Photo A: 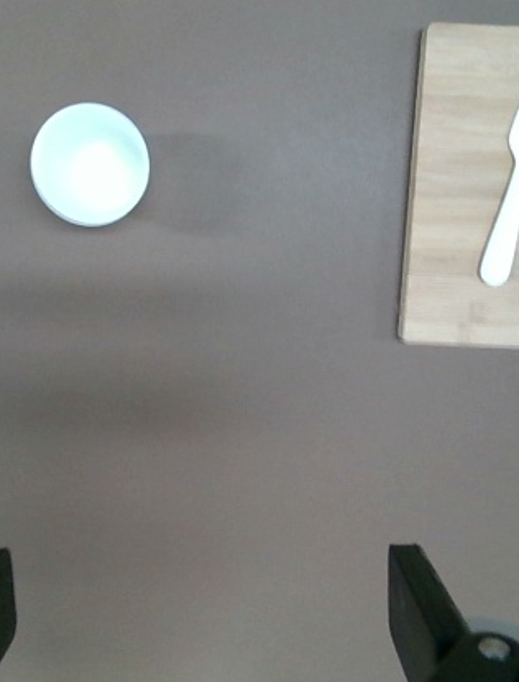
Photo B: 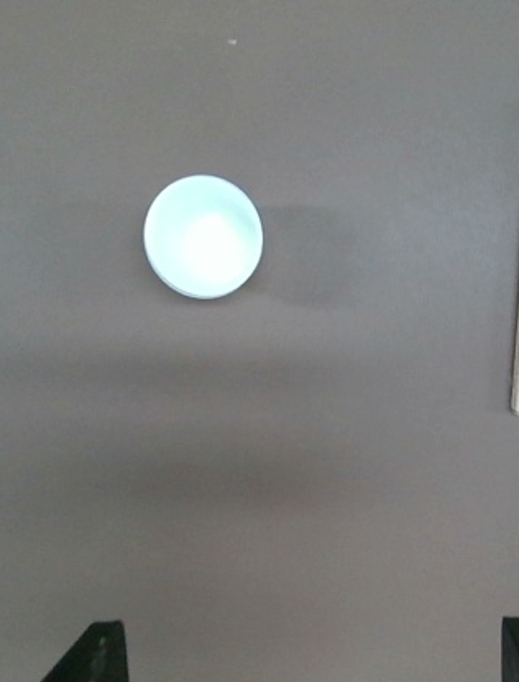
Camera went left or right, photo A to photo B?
left
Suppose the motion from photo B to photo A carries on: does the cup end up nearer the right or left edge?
left
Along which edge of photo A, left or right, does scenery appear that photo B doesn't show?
right
